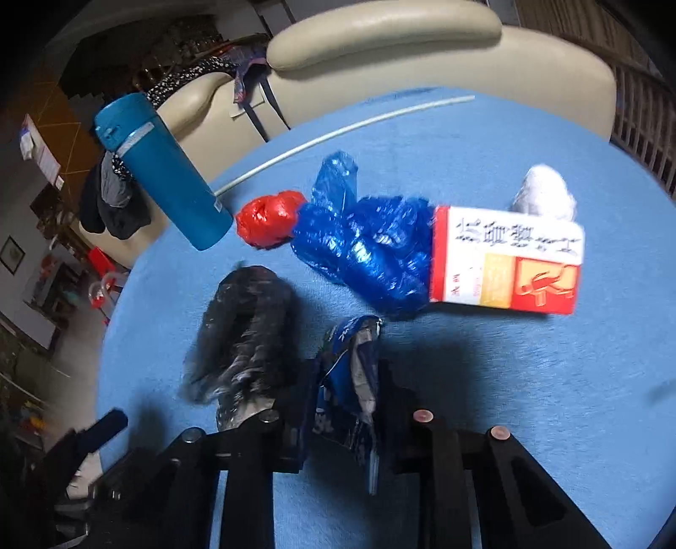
**Question:** Next: depth of the surface at <194, 107> minus depth of the surface at <373, 398>. In inches, please. Spell it out.
**Answer:** fifteen inches

**Question:** Which is the more faraway one, the surface at <423, 442> or the red-and-white box at <507, 264>?
**Answer:** the red-and-white box at <507, 264>

**Question:** Camera-to-crumpled blue wrapper at <349, 380> range (inches)? Spell it out.
**Answer:** four inches

